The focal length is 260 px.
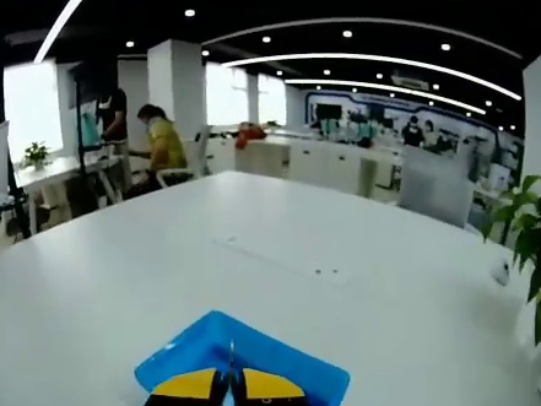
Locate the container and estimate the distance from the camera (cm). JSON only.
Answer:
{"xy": [198, 358], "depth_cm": 24.1}

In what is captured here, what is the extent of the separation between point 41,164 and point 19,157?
146.9 centimetres

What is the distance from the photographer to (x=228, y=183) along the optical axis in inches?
39.35

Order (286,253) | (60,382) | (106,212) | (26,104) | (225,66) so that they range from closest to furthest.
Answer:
(60,382), (286,253), (106,212), (26,104), (225,66)

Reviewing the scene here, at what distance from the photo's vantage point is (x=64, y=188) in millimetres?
2048

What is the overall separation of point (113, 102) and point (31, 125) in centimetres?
236.6

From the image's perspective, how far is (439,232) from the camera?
674 mm

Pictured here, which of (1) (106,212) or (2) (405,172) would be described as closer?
(1) (106,212)

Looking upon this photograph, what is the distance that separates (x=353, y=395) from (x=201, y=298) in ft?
0.83

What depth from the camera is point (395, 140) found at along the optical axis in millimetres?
4334

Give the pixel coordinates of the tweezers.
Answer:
(231,358)

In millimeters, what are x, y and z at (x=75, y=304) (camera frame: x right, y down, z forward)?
(-302, 152, 297)

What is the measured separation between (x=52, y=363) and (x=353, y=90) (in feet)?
19.84

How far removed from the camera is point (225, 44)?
383.9cm

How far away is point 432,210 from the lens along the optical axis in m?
1.26

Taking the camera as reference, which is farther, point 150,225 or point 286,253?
point 150,225

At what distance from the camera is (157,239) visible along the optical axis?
0.53 m

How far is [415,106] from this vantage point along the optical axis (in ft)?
14.81

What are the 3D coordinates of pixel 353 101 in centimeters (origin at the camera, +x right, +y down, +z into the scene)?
(187.6, -225.5, 520.6)
